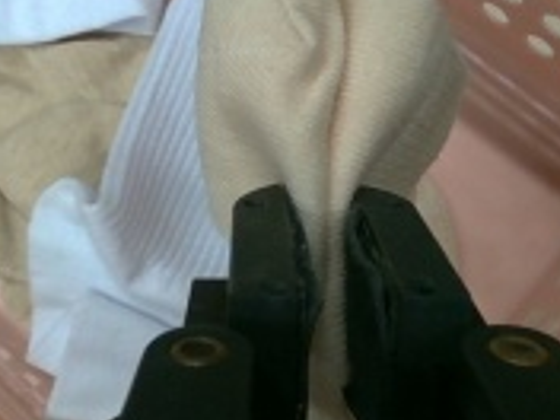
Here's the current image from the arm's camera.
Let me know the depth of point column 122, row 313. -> 19.8 cm
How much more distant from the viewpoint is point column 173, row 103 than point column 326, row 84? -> 10.6 cm
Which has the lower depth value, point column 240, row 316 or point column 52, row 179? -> point column 240, row 316
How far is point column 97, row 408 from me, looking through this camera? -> 20.6 cm
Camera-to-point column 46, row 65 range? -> 20.9 cm
